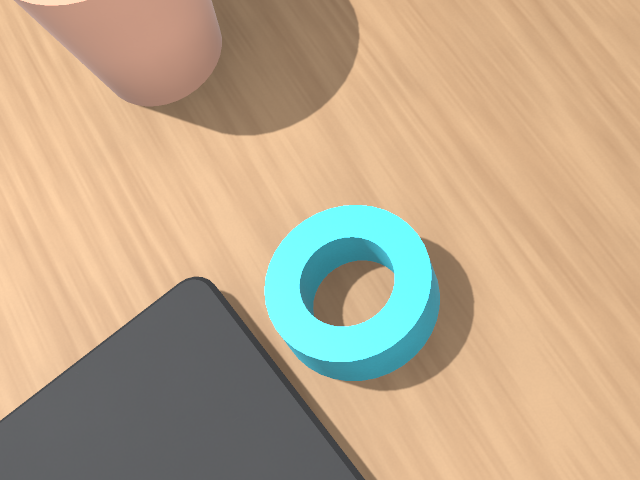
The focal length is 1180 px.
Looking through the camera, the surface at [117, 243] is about 17.2 inches away.
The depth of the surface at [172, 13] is 16.3 inches.
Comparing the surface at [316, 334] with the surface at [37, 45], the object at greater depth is the surface at [37, 45].
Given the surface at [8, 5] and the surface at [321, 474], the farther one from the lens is the surface at [8, 5].
